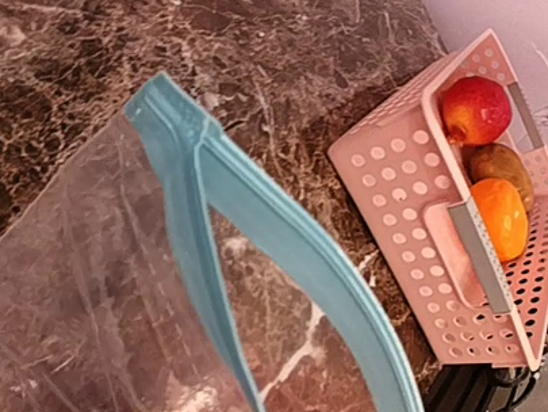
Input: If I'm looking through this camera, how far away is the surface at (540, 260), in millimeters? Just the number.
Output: 383
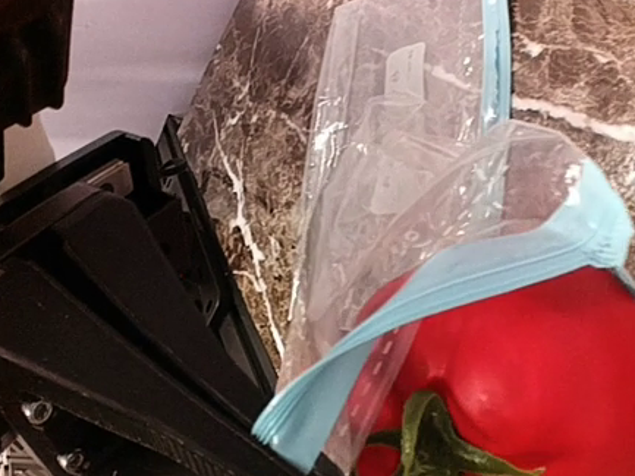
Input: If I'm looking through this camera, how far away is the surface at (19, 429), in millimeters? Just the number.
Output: 93
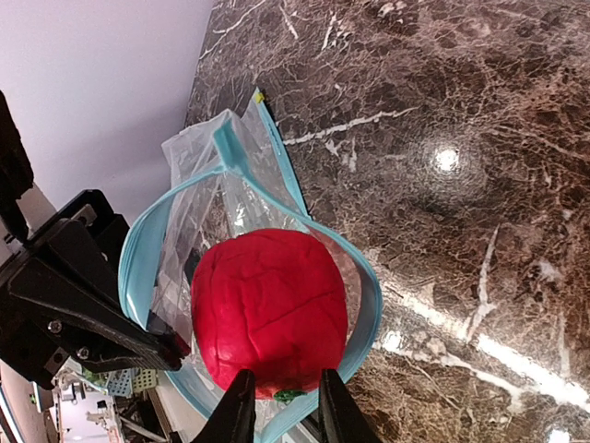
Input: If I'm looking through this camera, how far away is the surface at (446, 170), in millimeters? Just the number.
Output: 178
